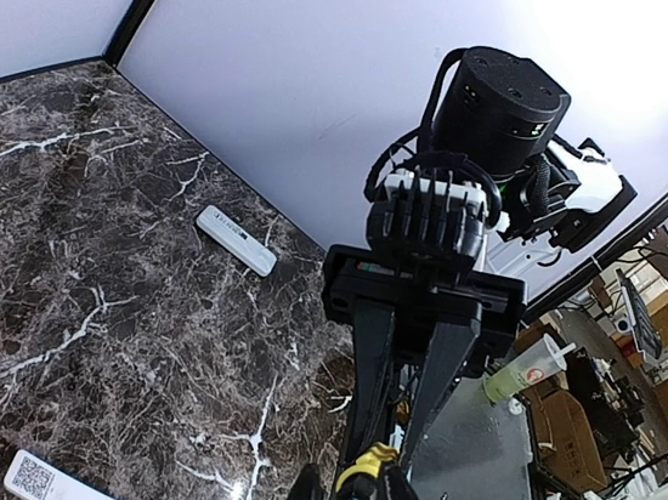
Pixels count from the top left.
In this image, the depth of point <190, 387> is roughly 407 mm.
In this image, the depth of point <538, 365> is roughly 773 mm.
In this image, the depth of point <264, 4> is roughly 650 mm.
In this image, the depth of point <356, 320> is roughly 184 mm.
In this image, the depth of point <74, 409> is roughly 304 mm.
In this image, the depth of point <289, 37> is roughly 671 mm.
